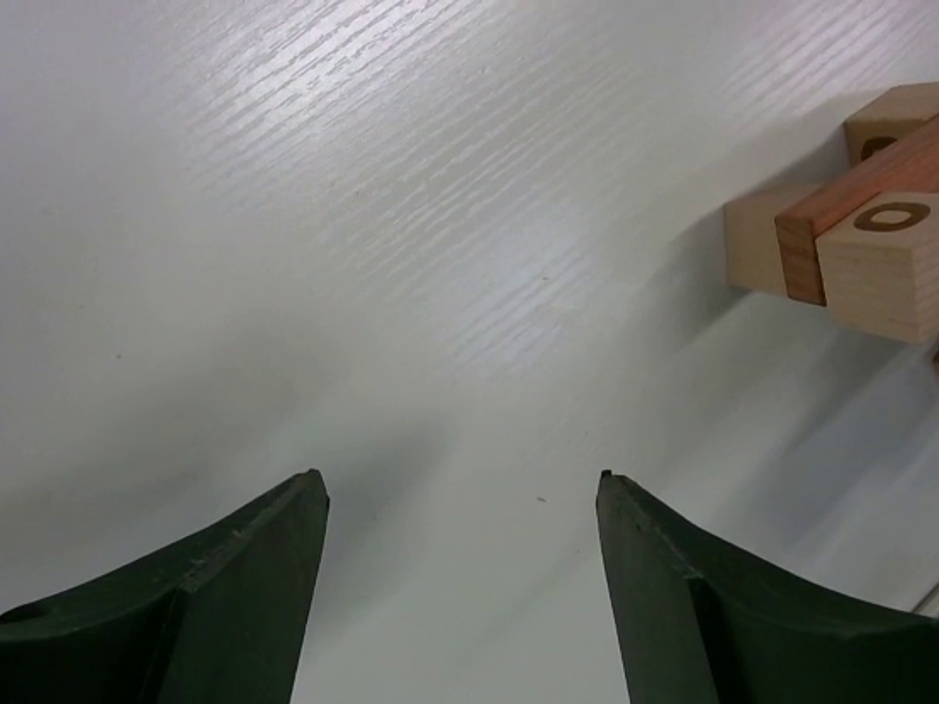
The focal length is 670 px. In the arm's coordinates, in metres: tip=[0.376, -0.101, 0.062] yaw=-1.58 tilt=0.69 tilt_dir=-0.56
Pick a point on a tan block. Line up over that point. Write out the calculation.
Tan block: at (902, 262)
Going straight down, the gripper lands at: (388, 417)
Error right in the image ≈ 0.121 m
Error up in the image ≈ 0.046 m
Image right, in the arm's axes = (cos(yaw), sin(yaw)) = (cos(-1.58), sin(-1.58)) = (-0.009, -1.000)
Image up, in the arm's axes = (-sin(yaw), cos(yaw)) = (1.000, -0.009)
Move = error right × image right + error up × image up = 0.121 × (-0.009, -1.000) + 0.046 × (1.000, -0.009) = (0.045, -0.121) m
New position = tip + move = (0.376, -0.101) + (0.045, -0.121) = (0.421, -0.222) m
Length of the move = √(0.045² + (-0.121)²) = 0.129 m
Already lined up (within 0.02 m)? 0.129 ≥ 0.02, so no
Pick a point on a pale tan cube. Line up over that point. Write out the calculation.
Pale tan cube: at (756, 267)
Going straight down, the gripper lands at: (388, 417)
Error right in the image ≈ 0.126 m
Error up in the image ≈ 0.040 m
Image right, in the arm's axes = (cos(yaw), sin(yaw)) = (cos(-1.58), sin(-1.58)) = (-0.009, -1.000)
Image up, in the arm's axes = (-sin(yaw), cos(yaw)) = (1.000, -0.009)
Move = error right × image right + error up × image up = 0.126 × (-0.009, -1.000) + 0.040 × (1.000, -0.009) = (0.039, -0.126) m
New position = tip + move = (0.376, -0.101) + (0.039, -0.126) = (0.415, -0.227) m
Length of the move = √(0.039² + (-0.126)²) = 0.132 m
Already lined up (within 0.02 m)? 0.132 ≥ 0.02, so no
